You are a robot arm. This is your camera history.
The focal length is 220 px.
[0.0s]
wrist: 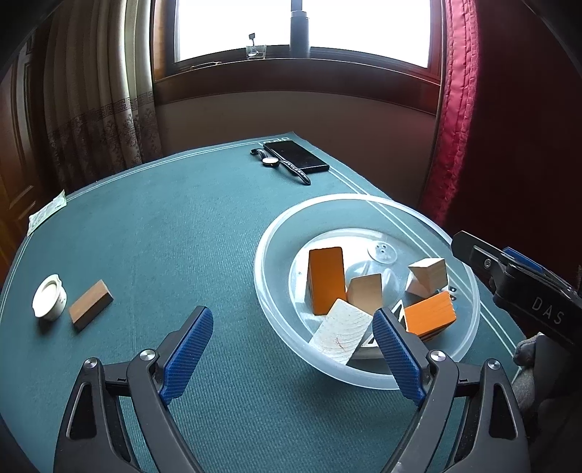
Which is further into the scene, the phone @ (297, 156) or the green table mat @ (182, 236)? Between the phone @ (297, 156) and the green table mat @ (182, 236), the more distant from the lens is the phone.
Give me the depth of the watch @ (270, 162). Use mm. In camera coordinates, the watch @ (270, 162) has a depth of 396 millimeters.
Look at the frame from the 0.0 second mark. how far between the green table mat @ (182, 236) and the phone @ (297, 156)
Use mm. The green table mat @ (182, 236) and the phone @ (297, 156) sit about 273 millimeters from each other.
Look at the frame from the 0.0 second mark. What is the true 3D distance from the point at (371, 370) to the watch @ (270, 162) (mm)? The actual distance between the point at (371, 370) and the watch @ (270, 162) is close to 369 millimeters.
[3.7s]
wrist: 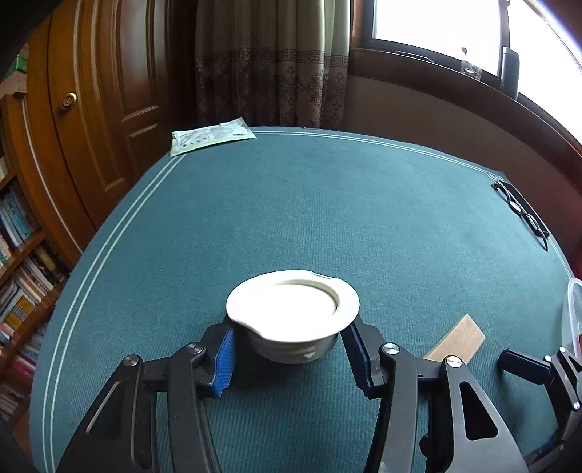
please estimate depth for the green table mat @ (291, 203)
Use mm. The camera sees the green table mat @ (291, 203) at a depth of 220 millimeters.
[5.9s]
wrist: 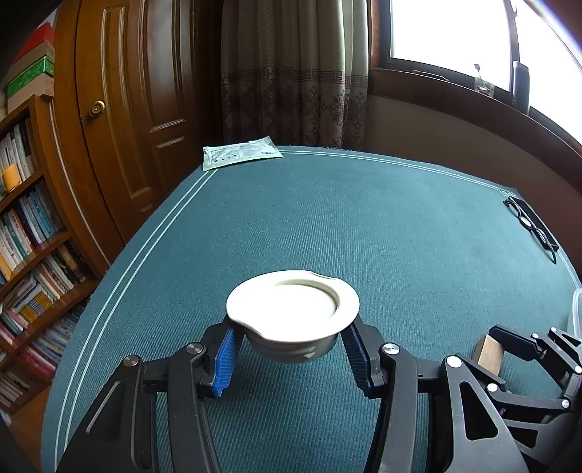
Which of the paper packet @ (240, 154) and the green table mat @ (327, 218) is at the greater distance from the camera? For the paper packet @ (240, 154) versus the green table mat @ (327, 218), the deeper object is the paper packet.
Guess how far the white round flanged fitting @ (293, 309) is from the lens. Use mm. Seen from the camera, the white round flanged fitting @ (293, 309) lies at a depth of 104 millimeters.
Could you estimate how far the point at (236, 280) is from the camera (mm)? The point at (236, 280) lies at roughly 186 millimeters from the camera.
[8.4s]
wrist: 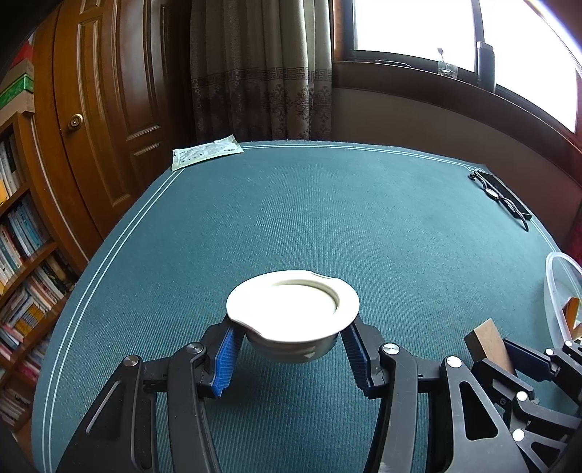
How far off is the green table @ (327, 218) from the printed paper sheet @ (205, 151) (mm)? The printed paper sheet @ (205, 151) and the green table @ (327, 218) sit about 315 millimeters from each other.
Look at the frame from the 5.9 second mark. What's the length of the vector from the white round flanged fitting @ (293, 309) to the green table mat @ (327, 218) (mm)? The distance separating the white round flanged fitting @ (293, 309) and the green table mat @ (327, 218) is roughly 163 millimeters.
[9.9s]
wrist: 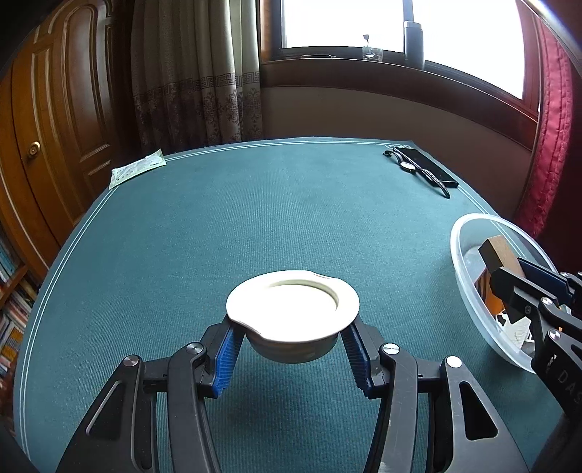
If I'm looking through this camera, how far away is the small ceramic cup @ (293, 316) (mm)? The camera sees the small ceramic cup @ (293, 316) at a depth of 96 millimeters.
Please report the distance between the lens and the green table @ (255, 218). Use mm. From where the picture was taken, the green table @ (255, 218) is about 264 millimeters away.
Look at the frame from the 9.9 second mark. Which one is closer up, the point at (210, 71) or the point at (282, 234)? Of the two, the point at (210, 71) and the point at (282, 234), the one nearest the camera is the point at (282, 234).
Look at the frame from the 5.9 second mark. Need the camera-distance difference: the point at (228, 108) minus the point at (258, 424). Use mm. The depth gap between the point at (258, 424) and the farther point at (228, 108) is 670 millimeters.
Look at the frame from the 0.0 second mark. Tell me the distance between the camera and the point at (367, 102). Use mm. Along the camera's viewing axis, the point at (367, 102) is 558 millimeters out.
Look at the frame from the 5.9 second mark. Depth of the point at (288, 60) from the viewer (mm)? From the look of it, the point at (288, 60) is 610 millimeters from the camera.
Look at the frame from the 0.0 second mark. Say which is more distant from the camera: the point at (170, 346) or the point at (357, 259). Between the point at (357, 259) and the point at (170, 346), the one that lies farther from the camera is the point at (357, 259).
